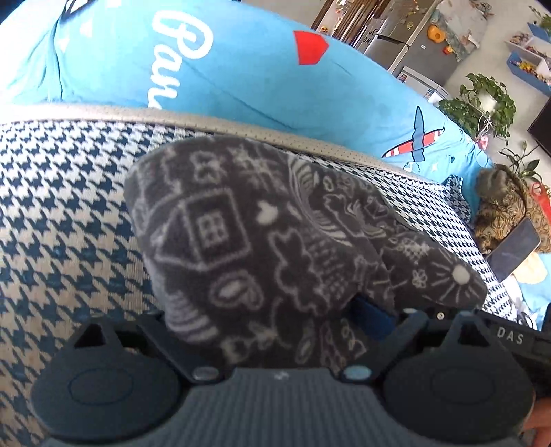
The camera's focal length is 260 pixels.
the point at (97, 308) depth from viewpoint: 5.1 in
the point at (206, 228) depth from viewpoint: 3.7 in
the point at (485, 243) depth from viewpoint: 17.5 in
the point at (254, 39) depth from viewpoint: 10.1 in
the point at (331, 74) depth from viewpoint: 12.7 in
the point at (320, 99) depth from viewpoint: 13.5 in
